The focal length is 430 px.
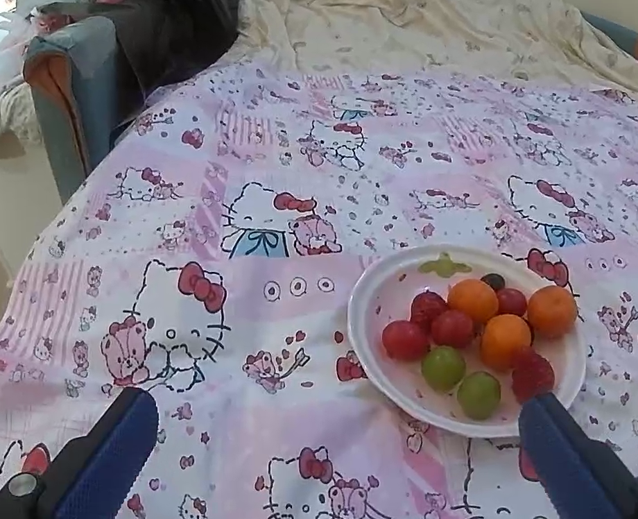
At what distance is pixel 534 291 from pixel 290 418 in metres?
0.246

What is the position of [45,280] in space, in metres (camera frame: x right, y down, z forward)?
(-0.242, 0.017, 0.322)

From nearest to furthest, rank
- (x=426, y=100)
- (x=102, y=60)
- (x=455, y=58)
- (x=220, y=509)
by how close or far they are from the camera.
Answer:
(x=220, y=509), (x=102, y=60), (x=426, y=100), (x=455, y=58)

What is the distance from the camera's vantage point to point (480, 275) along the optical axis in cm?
37.8

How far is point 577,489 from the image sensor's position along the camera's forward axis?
2.60 inches

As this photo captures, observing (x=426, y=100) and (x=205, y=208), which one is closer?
(x=205, y=208)

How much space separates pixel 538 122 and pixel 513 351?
52.2 centimetres

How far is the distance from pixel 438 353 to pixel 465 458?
0.258 ft

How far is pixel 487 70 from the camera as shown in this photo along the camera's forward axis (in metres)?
0.968

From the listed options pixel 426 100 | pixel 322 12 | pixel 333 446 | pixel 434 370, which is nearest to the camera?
pixel 333 446

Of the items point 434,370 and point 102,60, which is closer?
point 434,370

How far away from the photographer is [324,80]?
82.9cm

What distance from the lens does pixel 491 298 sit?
0.319 m

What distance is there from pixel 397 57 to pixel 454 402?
93.2cm

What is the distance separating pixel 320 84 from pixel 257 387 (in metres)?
0.673

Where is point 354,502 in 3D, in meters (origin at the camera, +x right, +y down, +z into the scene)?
(0.020, 0.142, 0.220)

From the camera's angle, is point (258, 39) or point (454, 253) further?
point (258, 39)

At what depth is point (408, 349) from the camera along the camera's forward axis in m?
0.305

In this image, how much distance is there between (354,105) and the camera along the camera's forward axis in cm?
66.1

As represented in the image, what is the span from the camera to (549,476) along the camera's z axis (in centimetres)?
7.8

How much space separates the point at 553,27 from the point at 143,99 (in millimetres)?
1331

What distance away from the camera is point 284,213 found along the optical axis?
422mm

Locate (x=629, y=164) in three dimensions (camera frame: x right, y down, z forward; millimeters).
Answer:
(510, -163, 558)
